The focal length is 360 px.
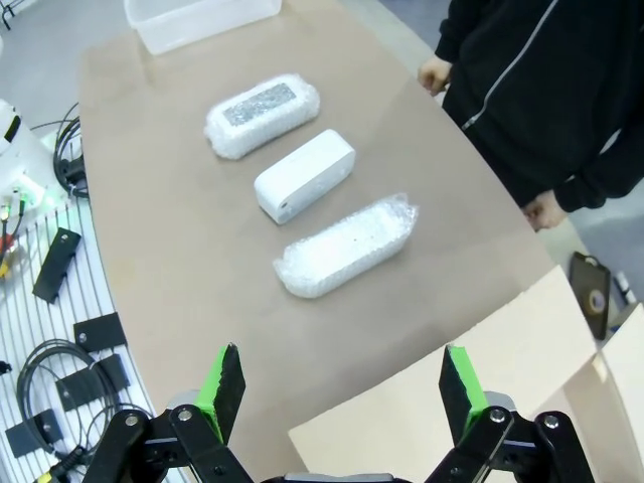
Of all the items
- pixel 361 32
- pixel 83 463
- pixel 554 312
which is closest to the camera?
pixel 554 312

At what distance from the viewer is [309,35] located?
2.108 feet

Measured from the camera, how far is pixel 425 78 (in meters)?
0.718

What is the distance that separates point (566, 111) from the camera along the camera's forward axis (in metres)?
0.445

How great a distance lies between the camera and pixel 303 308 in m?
0.451

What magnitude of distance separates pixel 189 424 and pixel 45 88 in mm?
2629

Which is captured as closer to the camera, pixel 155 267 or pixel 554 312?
pixel 554 312

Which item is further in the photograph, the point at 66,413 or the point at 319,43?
the point at 319,43

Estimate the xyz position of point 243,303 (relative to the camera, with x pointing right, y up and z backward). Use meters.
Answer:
(-0.100, -0.067, -0.450)

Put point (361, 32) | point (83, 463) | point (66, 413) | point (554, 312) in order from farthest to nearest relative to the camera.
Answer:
point (361, 32) > point (66, 413) > point (83, 463) > point (554, 312)

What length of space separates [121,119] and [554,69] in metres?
0.719

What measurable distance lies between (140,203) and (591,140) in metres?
0.712

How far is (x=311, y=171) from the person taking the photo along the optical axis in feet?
1.446

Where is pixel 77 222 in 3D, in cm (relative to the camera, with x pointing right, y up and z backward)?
(-50.5, 5.7, -63.7)

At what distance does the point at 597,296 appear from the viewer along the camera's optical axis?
56.15 inches

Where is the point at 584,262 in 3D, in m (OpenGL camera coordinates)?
(1.296, -0.058, -1.486)

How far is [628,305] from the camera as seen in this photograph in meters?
1.431

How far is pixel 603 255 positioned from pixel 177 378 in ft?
6.516

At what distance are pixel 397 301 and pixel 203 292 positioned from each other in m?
0.250

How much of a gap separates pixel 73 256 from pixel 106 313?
5.96 inches

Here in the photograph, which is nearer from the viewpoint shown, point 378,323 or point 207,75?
point 378,323

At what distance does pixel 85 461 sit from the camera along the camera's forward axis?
45.8 centimetres

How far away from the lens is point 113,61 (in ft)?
2.015
